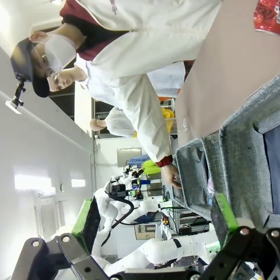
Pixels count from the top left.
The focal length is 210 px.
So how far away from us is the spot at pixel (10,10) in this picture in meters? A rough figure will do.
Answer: 2.0 metres
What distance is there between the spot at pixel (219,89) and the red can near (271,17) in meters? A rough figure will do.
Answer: 0.3 metres
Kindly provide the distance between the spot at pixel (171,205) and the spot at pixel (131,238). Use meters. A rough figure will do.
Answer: 2.9 metres
